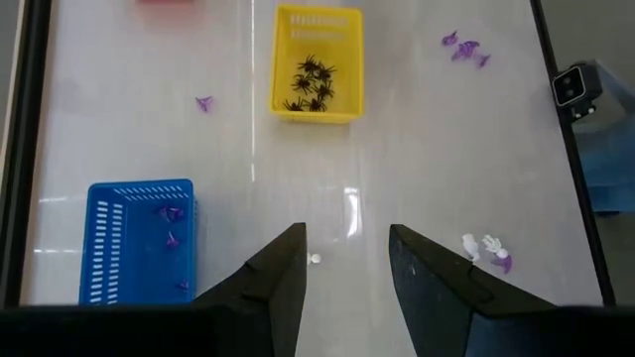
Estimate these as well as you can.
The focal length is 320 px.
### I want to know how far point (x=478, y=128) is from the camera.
About 45.4 cm

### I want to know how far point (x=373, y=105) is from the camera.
About 45.1 cm

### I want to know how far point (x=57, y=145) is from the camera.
About 41.4 cm

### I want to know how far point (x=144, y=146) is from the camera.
About 42.1 cm

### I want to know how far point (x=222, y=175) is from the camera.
About 41.9 cm

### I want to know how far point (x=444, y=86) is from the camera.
About 46.3 cm

